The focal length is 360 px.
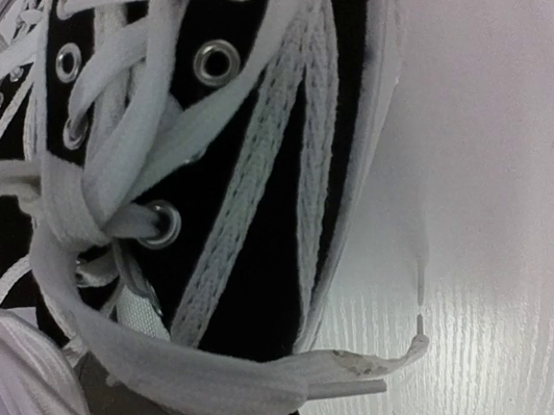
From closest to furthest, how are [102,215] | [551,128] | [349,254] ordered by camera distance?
[102,215] → [551,128] → [349,254]

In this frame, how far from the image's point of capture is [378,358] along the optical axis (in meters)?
0.139

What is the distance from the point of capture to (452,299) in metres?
0.121

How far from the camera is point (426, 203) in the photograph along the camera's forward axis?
0.395ft

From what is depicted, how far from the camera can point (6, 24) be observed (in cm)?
24.0

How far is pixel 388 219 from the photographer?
0.128m

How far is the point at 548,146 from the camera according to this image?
3.81 inches

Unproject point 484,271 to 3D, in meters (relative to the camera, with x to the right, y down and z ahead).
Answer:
(0.076, 0.023, 0.115)

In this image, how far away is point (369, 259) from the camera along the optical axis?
0.134 meters

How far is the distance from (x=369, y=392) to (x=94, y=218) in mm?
134

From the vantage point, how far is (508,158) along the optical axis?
0.342 ft

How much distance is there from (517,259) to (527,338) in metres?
0.034

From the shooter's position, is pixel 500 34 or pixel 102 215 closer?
pixel 102 215

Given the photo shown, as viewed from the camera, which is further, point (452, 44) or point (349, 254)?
point (349, 254)

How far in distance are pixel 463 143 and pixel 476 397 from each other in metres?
0.105

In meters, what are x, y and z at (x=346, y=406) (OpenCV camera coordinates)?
(0.034, 0.094, 0.150)

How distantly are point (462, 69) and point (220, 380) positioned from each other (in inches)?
4.65

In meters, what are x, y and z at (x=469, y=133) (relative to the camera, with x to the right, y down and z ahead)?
(0.066, -0.025, 0.109)

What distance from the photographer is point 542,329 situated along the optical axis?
0.349 feet

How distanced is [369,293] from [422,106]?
0.242 feet

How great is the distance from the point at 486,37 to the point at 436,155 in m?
0.046

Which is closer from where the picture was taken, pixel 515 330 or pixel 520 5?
pixel 520 5

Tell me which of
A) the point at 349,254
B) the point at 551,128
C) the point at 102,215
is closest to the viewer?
the point at 102,215
